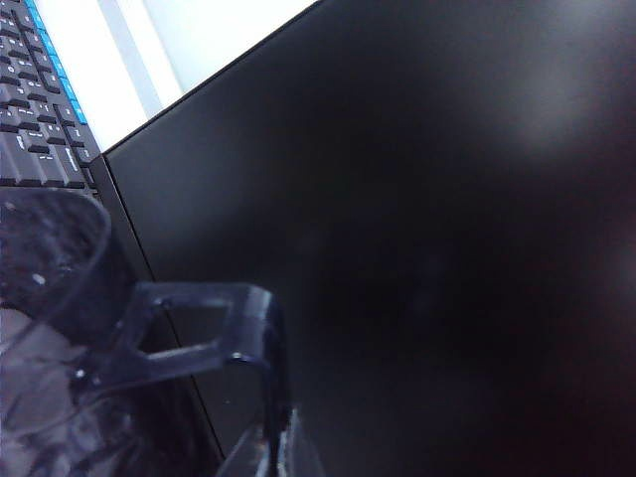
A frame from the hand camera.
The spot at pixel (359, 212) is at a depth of 0.226 m.
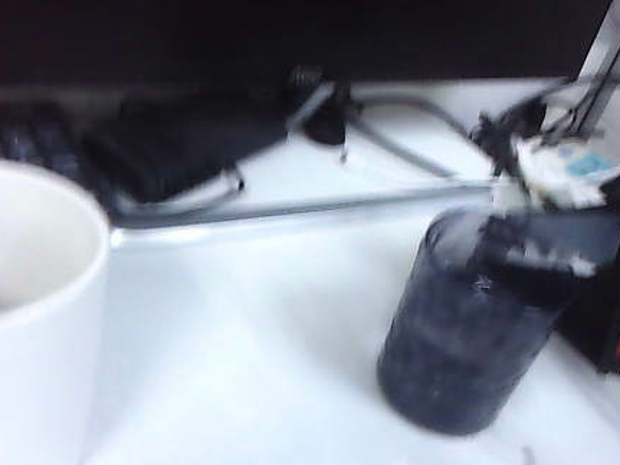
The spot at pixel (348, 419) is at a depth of 0.337 m.
